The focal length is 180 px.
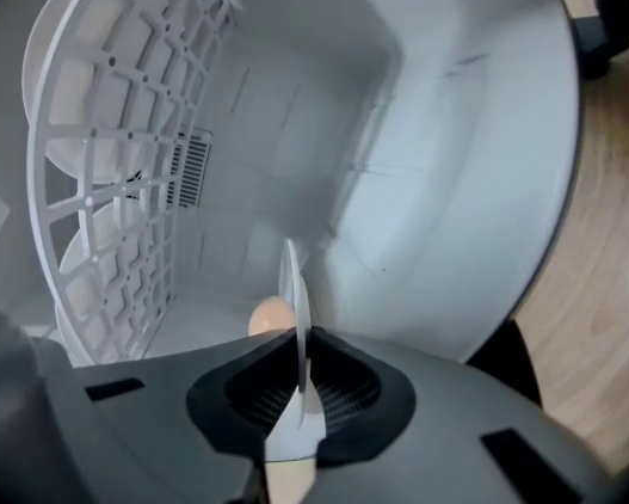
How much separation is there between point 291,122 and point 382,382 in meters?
0.231

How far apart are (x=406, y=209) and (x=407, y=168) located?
0.97 inches

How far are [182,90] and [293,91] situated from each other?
0.377ft

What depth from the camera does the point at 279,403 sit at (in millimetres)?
86

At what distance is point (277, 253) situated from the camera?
0.245m

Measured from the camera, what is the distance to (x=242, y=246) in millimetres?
232

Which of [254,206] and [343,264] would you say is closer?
[343,264]

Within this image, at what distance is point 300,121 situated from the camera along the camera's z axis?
0.570 feet

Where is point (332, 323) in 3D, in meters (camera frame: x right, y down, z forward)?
(0.013, 0.053, 0.129)

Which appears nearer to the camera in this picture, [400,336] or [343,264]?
[400,336]

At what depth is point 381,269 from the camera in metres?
0.097

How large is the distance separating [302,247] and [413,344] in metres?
0.171

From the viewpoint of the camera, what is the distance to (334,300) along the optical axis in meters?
0.133

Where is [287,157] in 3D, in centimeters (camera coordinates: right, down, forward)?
(-3.2, -11.0, 19.1)

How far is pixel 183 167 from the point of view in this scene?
0.169m

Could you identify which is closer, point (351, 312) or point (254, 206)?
point (351, 312)

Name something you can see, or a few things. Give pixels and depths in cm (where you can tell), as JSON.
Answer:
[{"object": "fridge", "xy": [464, 170], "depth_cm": 5.8}, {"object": "wire shelf", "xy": [106, 146]}, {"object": "egg plate", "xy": [295, 289]}]

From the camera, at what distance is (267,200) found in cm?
21.1
